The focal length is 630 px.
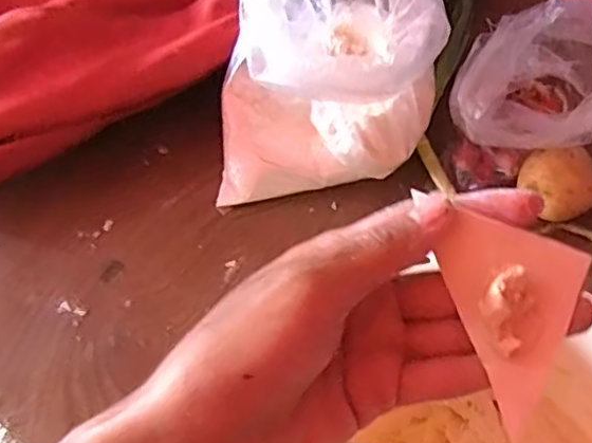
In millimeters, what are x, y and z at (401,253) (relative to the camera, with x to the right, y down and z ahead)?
(36, 11, 211)

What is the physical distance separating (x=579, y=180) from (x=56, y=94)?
324 millimetres

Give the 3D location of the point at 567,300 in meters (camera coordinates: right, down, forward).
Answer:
(0.096, 0.028, 0.214)

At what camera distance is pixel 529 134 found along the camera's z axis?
378mm

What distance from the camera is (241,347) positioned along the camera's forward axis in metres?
0.194

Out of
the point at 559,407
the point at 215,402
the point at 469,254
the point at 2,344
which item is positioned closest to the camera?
the point at 215,402

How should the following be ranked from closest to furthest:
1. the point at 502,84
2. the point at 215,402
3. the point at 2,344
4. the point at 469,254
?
the point at 215,402
the point at 469,254
the point at 502,84
the point at 2,344

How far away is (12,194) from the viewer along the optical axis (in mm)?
455

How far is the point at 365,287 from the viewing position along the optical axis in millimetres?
208

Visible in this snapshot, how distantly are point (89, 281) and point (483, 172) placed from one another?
273 millimetres

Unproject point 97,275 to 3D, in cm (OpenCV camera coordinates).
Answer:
(-12.8, 3.6, 43.0)

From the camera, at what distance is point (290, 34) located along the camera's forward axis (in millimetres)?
374

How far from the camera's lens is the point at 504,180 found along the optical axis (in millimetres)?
409

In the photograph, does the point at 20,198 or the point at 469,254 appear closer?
the point at 469,254

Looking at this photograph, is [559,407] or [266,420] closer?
[266,420]

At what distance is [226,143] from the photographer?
16.84 inches

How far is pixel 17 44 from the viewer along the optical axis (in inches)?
16.01

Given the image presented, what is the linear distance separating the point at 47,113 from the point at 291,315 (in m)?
0.268

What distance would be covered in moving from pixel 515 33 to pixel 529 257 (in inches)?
8.36

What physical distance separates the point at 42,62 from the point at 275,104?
14.1 cm

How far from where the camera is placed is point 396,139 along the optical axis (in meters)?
0.389

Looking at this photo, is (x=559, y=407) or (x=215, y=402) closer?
(x=215, y=402)

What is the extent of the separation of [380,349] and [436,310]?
0.084 ft
